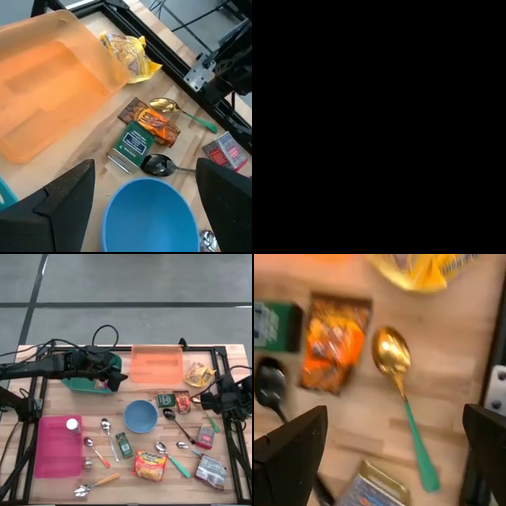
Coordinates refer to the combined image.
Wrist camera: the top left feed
the blue bowl at (149,217) left or right of hand - Right.
Image up/down needed from the gripper axis for the blue bowl at (149,217) - Down.
end effector approach offset of the blue bowl at (149,217) - 20.0cm.
